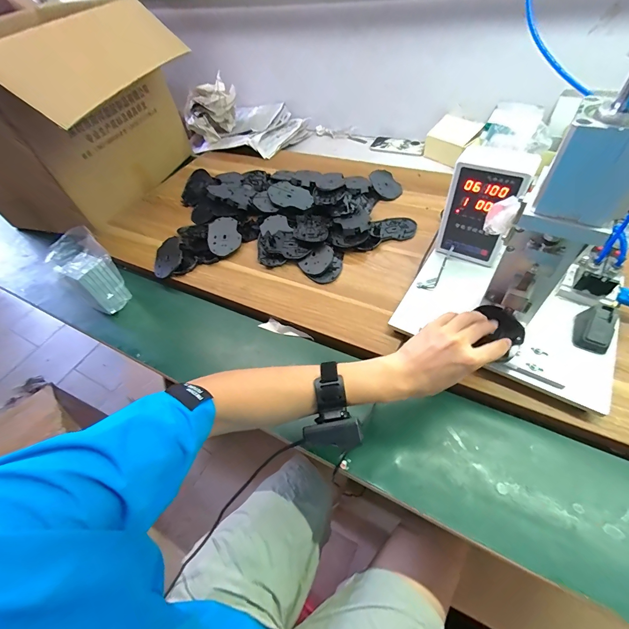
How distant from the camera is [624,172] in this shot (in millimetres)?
246

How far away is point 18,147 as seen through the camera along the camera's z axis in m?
0.666

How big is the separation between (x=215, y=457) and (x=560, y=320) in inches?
45.84

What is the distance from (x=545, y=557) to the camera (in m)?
0.358

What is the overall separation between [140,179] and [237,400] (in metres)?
1.017

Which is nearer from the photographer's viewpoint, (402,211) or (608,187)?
(608,187)

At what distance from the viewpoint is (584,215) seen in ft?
0.915

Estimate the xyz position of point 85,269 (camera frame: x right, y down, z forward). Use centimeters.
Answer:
(-42.8, -8.4, 58.7)

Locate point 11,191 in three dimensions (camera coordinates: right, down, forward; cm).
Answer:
(-83.2, -33.8, 86.4)

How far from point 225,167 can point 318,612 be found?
107.8 centimetres

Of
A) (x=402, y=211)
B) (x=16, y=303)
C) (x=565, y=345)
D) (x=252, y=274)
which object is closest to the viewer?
(x=565, y=345)

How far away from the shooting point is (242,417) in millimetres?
374

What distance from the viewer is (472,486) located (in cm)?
41.5

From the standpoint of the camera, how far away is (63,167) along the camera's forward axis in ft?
2.508

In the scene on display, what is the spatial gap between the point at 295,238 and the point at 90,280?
405 mm

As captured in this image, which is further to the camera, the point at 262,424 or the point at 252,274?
the point at 252,274

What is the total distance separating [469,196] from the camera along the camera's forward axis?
519mm

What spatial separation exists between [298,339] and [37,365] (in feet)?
5.489

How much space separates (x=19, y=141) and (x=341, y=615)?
3.469ft

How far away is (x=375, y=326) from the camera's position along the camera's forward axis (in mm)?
550

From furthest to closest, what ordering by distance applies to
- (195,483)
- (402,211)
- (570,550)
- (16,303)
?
(16,303) > (195,483) > (402,211) > (570,550)

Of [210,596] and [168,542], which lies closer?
[210,596]

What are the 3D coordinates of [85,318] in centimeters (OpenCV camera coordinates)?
(-48.7, 0.9, 66.9)
